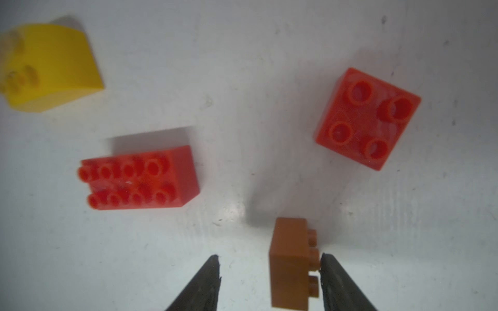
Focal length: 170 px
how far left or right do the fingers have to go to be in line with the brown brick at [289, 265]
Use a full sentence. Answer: Centering the tool tip on the brown brick at [289, 265] calls for a sideways translation of 10 mm to the right.
